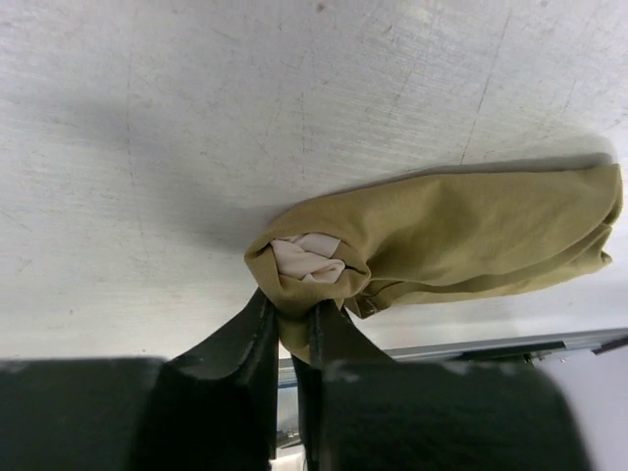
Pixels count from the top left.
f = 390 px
How far is the tan cloth at (x=467, y=235) from the end of the gripper fingers?
=> 6.4 centimetres
